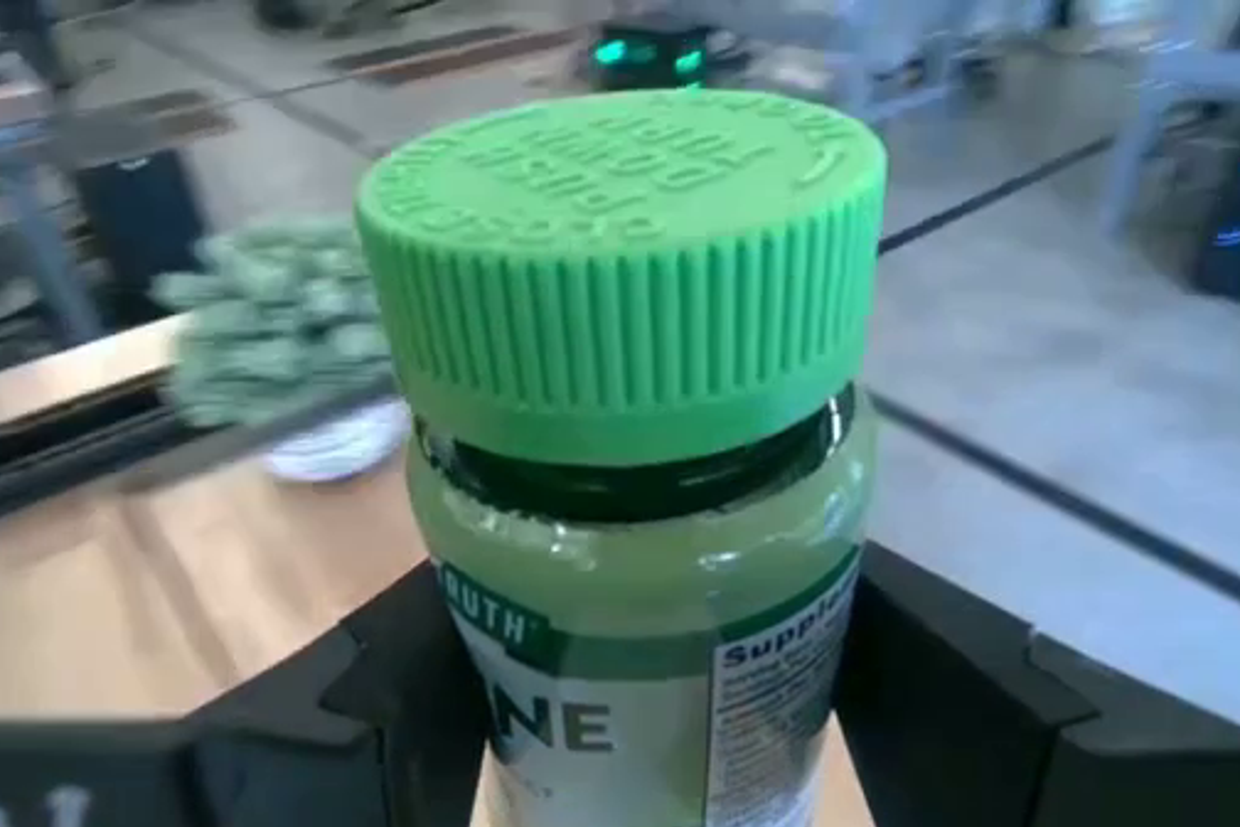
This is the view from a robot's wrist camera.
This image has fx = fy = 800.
**Question:** In a left-to-right scan of the image, is the green spiky plant met before or after the midpoint?
**Answer:** before

**Question:** From the camera's viewpoint, should the green spiky plant be moved left or right to close the sideways gap to the green ribbed cap near column 623, row 237?
**Answer:** right

**Question:** Suppose the green spiky plant were placed in the green ribbed cap near column 623, row 237's spot. Would it appear larger in the camera image than it does now?
**Answer:** yes

